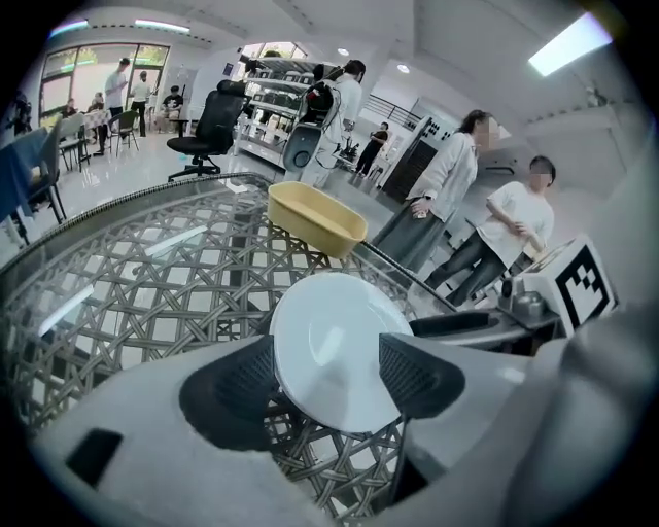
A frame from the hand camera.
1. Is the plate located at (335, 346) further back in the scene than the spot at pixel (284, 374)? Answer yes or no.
Yes.
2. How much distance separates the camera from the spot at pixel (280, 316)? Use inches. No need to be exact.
About 5 in.
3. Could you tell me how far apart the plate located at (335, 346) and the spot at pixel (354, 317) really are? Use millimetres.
About 41 mm.
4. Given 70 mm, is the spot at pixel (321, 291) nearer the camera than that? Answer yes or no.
No.
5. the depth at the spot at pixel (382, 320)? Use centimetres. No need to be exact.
About 18 cm.
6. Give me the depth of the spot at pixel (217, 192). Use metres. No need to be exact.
About 0.24 m.
